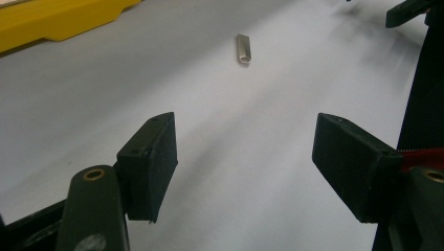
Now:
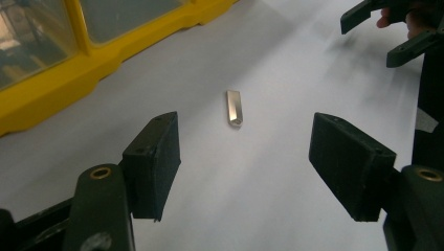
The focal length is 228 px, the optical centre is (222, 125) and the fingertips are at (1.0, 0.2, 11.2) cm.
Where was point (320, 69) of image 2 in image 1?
[325, 30]
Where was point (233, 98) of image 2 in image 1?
[243, 41]
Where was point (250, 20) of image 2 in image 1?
out of view
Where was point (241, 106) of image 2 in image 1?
[250, 48]
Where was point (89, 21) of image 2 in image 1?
out of view
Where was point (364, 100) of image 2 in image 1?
[365, 60]
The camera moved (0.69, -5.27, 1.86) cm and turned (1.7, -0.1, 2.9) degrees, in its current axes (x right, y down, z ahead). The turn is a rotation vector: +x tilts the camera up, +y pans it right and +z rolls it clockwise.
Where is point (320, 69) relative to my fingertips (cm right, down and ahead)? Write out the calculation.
Match in image 1: (325, 30)
Lens distortion: small
Without the rotation = (325, 30) rotated by (-1.7, 0.1, -2.9) degrees = (320, 33)
Parallax in y = 33 - 69 = -36 px
Pixels from centre = 33 - 125 = -92 px
Depth = (focal length * move down - pixels from centre * move ahead) / parallax = (228 * (-5.27) - (-92) * 1.86) / (-36) = (-1201.56 - (-171.12)) / (-36) = -1030.44 / (-36) = 28.6 cm
Right of the camera ~ 12.5 cm
Down from the camera ~ -7.1 cm
From the fingertips = (right, down, depth) - fingertips = (12.5, -7.1, 28.6) - (1.0, 0.2, 11.2) = (11.5, -7.3, 17.4) cm
Between the fingers? no
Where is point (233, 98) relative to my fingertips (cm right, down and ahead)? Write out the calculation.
Match in image 1: (243, 41)
Lens distortion: small
Without the rotation = (243, 41) rotated by (-1.7, 0.1, -2.9) degrees = (239, 48)
Parallax in y = 48 - 98 = -50 px
Pixels from centre = 48 - 125 = -77 px
Depth = (focal length * move down - pixels from centre * move ahead) / parallax = (228 * (-5.27) - (-77) * 1.86) / (-50) = (-1201.56 - (-143.22)) / (-50) = -1058.34 / (-50) = 21.2 cm
Right of the camera = (x - centre x) * depth / focal length = (233 - 222) * 21.2 / 228 = 1.0 cm
Down from the camera = (y - centre y) * depth / focal length = (98 - 125) * 21.2 / 228 = -2.5 cm
From the fingertips = (right, down, depth) - fingertips = (1.0, -2.5, 21.2) - (1.0, 0.2, 11.2) = (0.0, -2.7, 10.0) cm
Between the fingers? no
